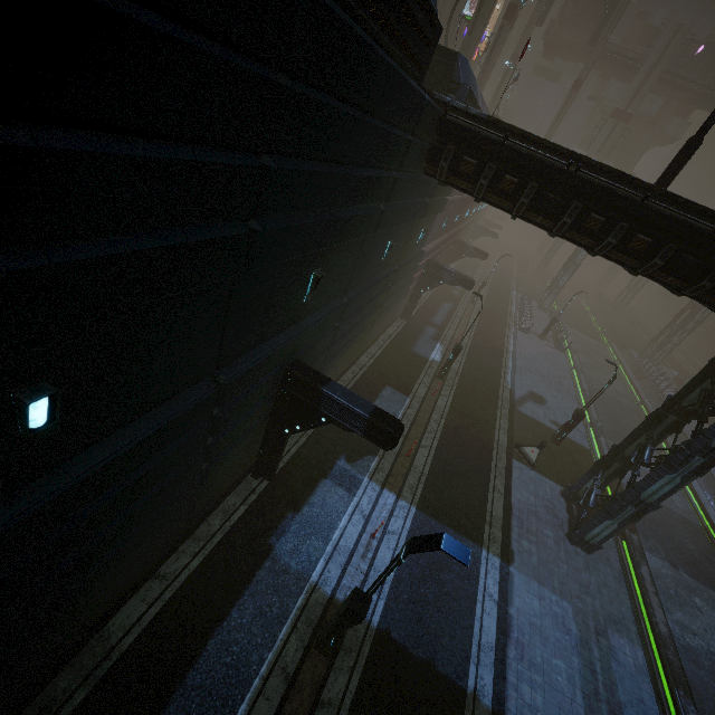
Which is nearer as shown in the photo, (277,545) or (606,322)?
(277,545)

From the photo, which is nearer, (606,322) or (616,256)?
(616,256)

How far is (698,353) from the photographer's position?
55.7 metres

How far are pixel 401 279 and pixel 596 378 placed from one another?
27444mm

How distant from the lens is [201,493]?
31.7 feet

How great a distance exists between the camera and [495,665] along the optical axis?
10320 mm

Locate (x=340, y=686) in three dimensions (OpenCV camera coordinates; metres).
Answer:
(-0.42, 8.00, 8.70)

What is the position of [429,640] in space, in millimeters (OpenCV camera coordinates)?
(2060, 8095, 10219)

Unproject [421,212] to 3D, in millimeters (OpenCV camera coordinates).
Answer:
(2728, -6143, 15180)

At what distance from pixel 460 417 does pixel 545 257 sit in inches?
2013

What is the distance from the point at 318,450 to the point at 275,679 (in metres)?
7.04

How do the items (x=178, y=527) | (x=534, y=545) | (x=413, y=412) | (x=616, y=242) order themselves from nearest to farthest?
(x=178, y=527)
(x=616, y=242)
(x=534, y=545)
(x=413, y=412)

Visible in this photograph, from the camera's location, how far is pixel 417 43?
7.91 metres

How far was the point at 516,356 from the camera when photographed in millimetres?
29547

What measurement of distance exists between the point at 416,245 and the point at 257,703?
18487 millimetres

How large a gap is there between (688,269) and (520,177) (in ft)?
17.3

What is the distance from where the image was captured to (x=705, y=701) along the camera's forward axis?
1291 centimetres

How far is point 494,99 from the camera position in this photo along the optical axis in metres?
41.5

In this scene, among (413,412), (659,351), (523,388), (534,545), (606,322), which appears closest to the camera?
(534,545)

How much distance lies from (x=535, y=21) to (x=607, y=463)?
154ft

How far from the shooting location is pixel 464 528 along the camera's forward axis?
1377 centimetres

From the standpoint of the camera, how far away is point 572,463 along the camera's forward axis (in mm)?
20031
